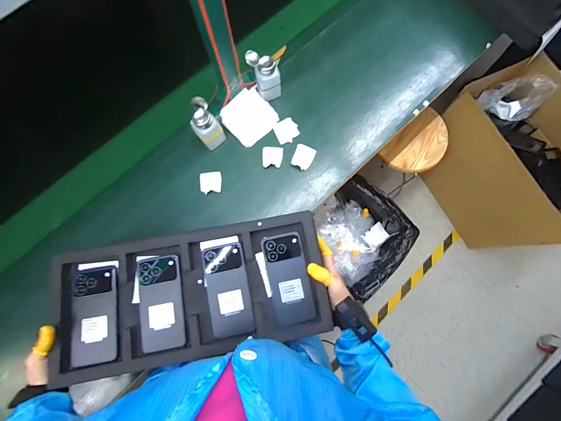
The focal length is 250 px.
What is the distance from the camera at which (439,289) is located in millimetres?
1213

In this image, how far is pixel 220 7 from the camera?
41.5 centimetres

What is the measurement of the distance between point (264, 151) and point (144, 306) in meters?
0.418

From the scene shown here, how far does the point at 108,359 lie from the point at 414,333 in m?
1.231

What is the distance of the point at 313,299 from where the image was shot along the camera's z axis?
45.0 cm

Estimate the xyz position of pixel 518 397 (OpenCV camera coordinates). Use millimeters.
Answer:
(972, 761, 1006)

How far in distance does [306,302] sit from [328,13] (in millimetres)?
795

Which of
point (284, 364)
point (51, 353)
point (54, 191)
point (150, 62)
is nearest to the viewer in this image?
point (284, 364)

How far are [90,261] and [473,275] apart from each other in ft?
4.933

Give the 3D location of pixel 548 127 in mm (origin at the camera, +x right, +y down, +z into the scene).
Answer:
(1181, -368, 1089)

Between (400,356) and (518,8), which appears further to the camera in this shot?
(400,356)

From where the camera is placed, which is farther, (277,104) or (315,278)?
(277,104)

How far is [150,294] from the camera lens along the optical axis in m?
0.447

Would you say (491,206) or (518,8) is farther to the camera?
(491,206)

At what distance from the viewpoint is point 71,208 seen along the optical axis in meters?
0.595

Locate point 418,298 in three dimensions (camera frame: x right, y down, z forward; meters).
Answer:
(0.676, 0.430, 1.209)

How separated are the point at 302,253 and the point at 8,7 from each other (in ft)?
1.692

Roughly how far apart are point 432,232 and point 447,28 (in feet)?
2.891

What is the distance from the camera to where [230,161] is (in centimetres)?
61.2

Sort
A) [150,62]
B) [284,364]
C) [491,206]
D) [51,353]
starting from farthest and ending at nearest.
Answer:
[491,206] → [150,62] → [51,353] → [284,364]

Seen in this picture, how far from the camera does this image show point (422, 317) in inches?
46.79

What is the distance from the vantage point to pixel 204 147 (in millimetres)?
611

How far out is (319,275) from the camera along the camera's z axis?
440mm
